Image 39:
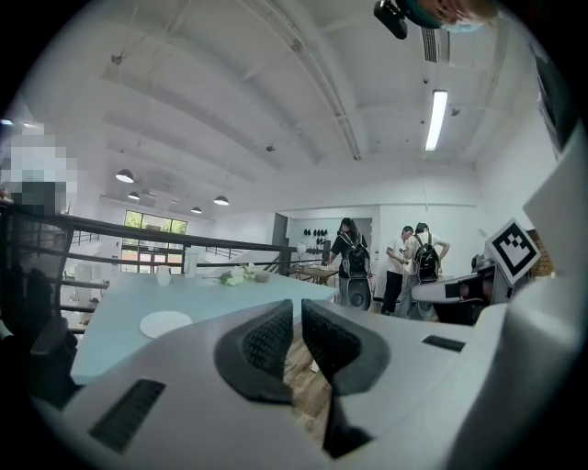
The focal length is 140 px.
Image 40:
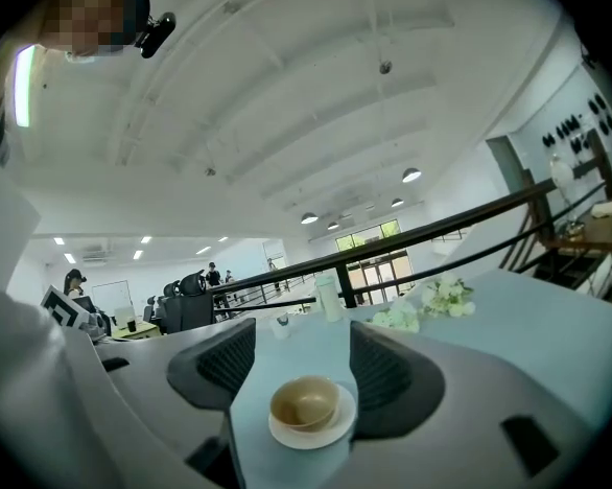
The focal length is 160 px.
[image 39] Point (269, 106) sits 210 centimeters from the camera.
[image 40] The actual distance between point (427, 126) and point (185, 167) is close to 594 centimeters.
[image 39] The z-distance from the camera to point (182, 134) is 263 centimeters.
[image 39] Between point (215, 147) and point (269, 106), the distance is 216 centimeters.
